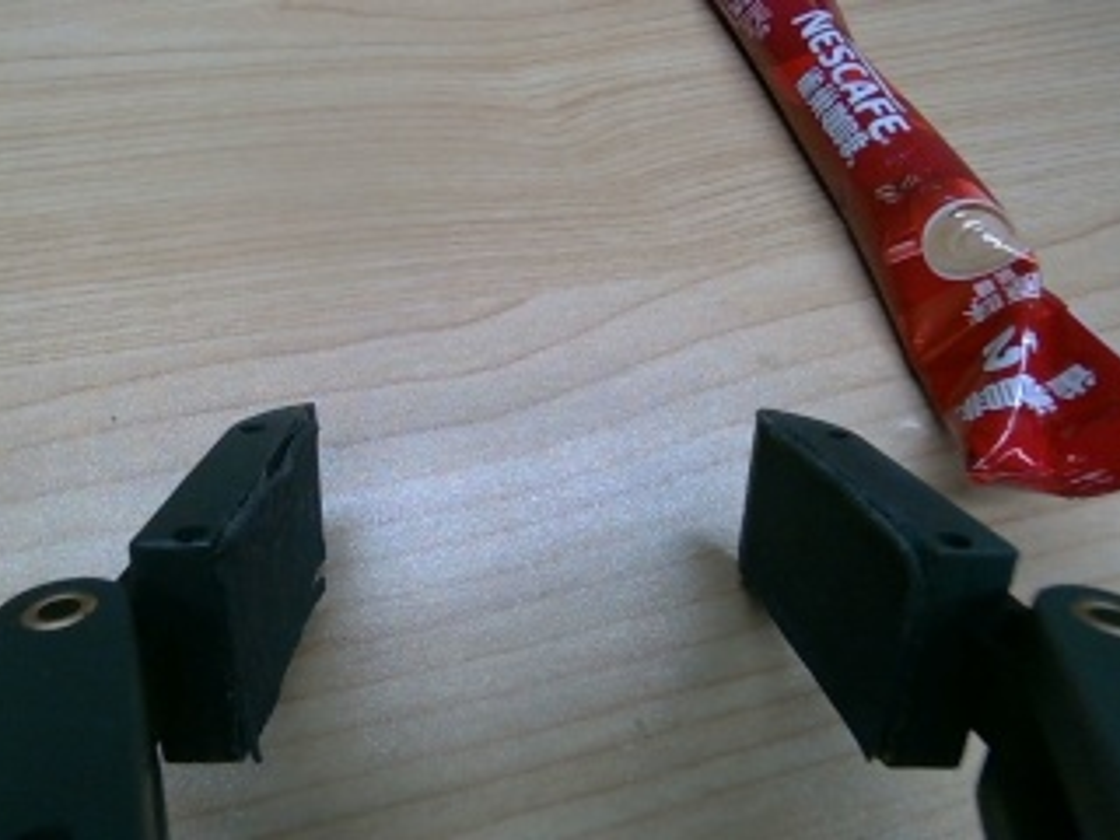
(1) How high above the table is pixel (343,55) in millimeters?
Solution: About 0 mm
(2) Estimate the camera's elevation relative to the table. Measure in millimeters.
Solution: About 105 mm
